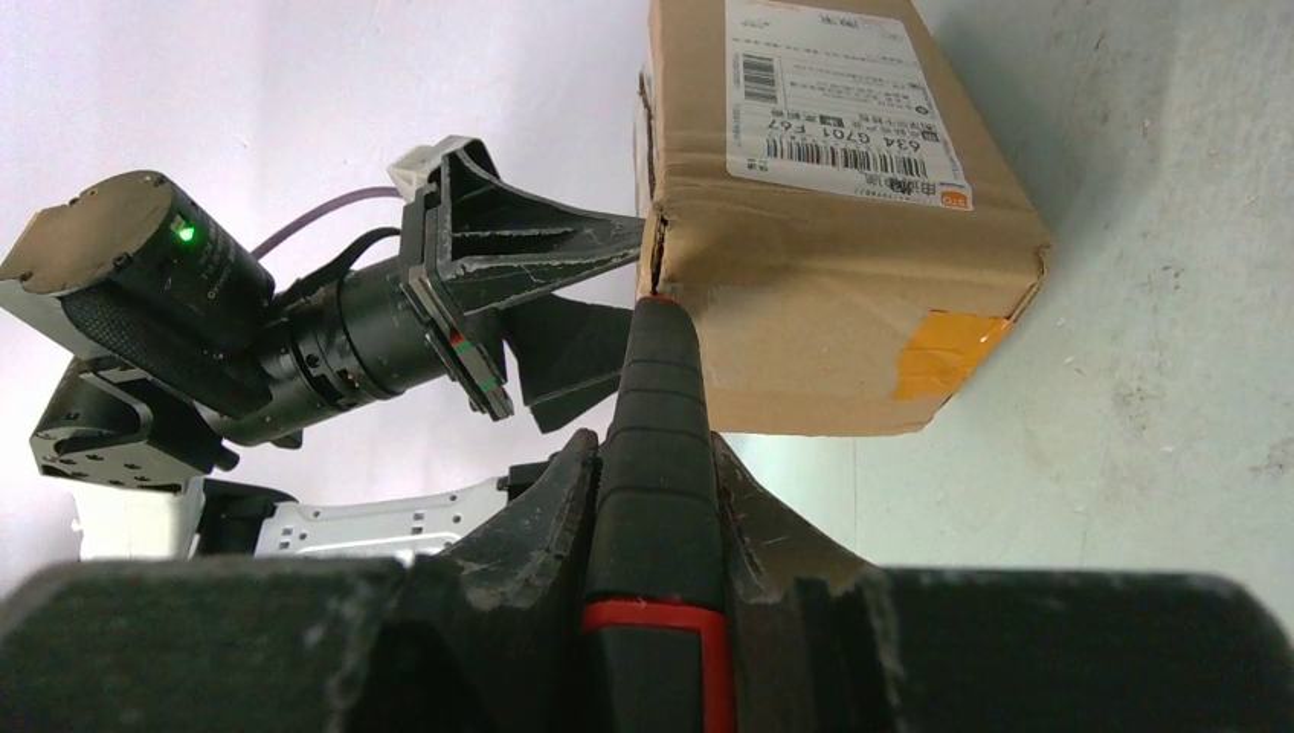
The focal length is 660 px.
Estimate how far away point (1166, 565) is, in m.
0.176
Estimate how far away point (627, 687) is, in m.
0.071
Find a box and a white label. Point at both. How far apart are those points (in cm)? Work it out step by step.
Box: pixel (847, 240), depth ≈ 18.3 cm
White label: pixel (838, 130), depth ≈ 20.6 cm
Gap across the image ≈ 3.9 cm
Depth gap = 20.6 - 18.3 = 2.3 cm
Total distance = √(gap across the image² + depth gap²) = √(3.9² + 2.3²) = 4.5 cm
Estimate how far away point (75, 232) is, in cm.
22.9
